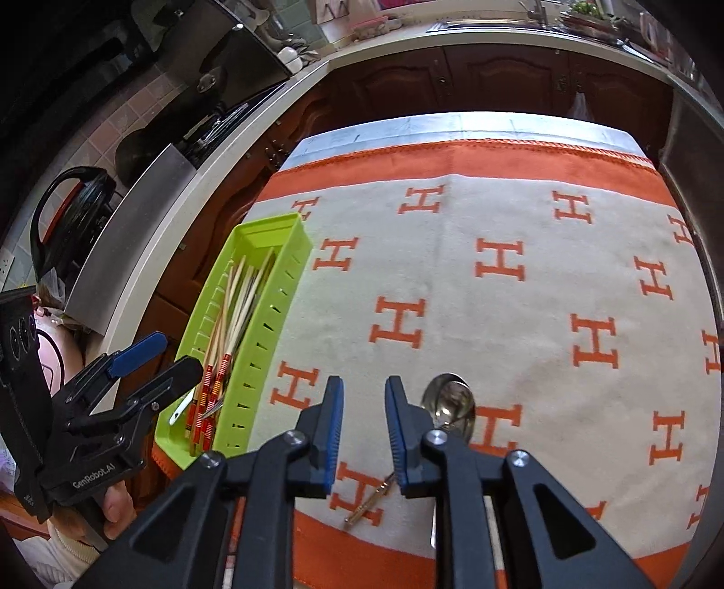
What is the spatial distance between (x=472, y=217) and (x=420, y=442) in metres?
0.245

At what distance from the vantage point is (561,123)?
0.279 meters

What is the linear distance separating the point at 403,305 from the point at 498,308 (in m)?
0.084

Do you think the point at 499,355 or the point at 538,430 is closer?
the point at 538,430

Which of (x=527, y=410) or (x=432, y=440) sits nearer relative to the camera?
(x=432, y=440)

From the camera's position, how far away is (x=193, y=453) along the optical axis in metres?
0.233

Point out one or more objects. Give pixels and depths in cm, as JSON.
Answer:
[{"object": "cloth", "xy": [521, 326], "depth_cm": 19.6}, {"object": "spoon", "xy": [449, 403], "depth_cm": 18.4}]

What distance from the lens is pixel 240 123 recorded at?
486mm

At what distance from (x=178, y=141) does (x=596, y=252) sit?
0.926m

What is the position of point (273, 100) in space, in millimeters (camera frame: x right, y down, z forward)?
(-209, -496, 485)

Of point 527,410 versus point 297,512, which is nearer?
point 527,410

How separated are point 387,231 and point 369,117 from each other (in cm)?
75.0

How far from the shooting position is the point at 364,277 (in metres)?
0.273

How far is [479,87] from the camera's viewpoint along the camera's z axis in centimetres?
54.6

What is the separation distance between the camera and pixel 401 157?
34.4 cm

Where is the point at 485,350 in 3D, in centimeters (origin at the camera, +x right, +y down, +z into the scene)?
(9.5, 3.0, 19.9)

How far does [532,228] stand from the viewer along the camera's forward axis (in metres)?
0.226

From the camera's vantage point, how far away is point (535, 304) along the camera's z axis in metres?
0.198
